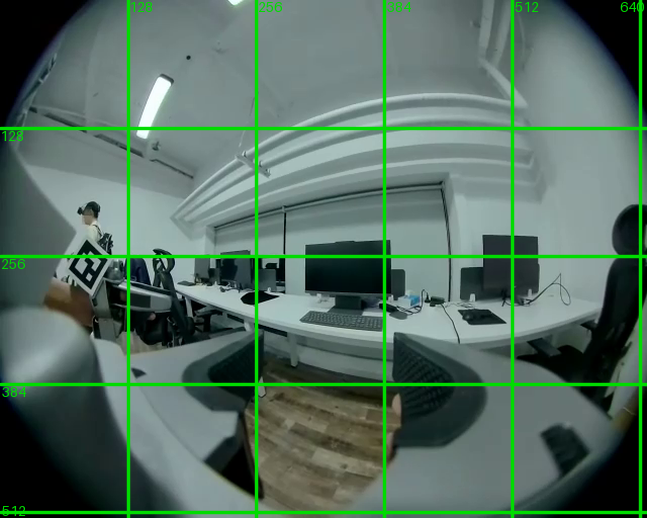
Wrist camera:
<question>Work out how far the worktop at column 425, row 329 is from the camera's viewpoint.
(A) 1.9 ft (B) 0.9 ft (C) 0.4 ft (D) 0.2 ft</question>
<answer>A</answer>
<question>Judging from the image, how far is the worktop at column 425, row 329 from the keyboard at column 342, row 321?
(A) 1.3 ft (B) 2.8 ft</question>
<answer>A</answer>
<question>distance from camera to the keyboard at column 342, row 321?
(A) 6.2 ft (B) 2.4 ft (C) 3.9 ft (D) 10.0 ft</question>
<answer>B</answer>
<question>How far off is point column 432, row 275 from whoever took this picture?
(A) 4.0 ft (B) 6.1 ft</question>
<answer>A</answer>
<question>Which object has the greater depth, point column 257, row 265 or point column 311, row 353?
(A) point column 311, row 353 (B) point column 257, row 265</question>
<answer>B</answer>
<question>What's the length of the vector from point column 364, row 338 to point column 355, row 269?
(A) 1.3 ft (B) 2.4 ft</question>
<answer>A</answer>
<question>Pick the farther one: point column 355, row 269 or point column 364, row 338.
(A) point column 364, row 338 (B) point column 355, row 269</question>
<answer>B</answer>
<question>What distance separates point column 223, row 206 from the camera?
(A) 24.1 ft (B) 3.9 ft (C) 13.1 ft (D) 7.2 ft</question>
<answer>D</answer>
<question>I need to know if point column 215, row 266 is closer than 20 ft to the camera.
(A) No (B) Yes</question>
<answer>B</answer>
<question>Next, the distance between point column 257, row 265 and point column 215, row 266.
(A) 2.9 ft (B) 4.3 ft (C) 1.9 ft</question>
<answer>B</answer>
